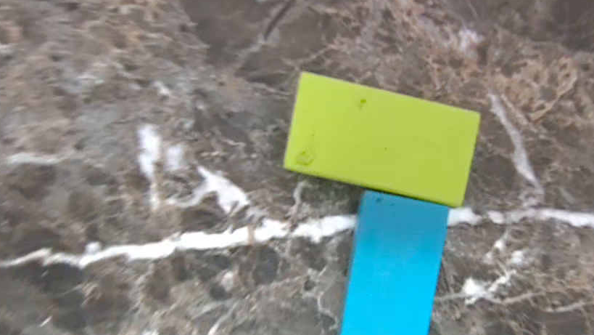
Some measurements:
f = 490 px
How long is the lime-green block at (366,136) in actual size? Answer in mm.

Approx. 59 millimeters.

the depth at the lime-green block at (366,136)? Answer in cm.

Approx. 15.8 centimeters.

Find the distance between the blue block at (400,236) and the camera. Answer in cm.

Approx. 16.0 centimeters.

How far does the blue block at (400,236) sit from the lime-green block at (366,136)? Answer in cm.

Approx. 3.2 centimeters.

